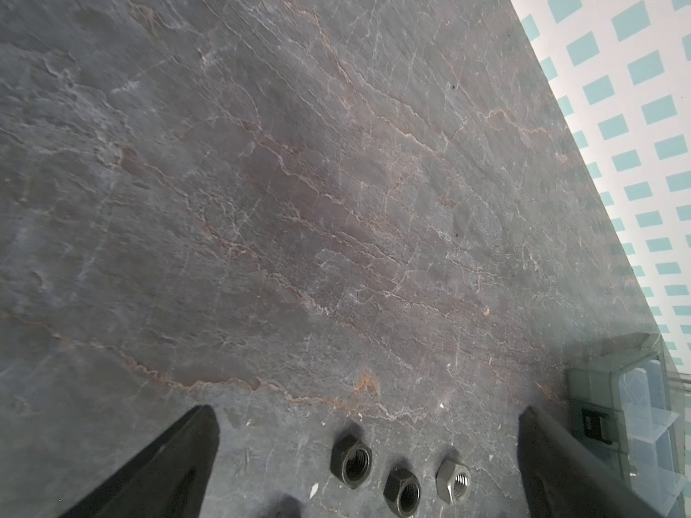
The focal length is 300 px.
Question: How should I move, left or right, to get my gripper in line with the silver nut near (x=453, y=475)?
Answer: right

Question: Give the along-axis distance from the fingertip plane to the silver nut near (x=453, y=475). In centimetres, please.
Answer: 6.3 cm

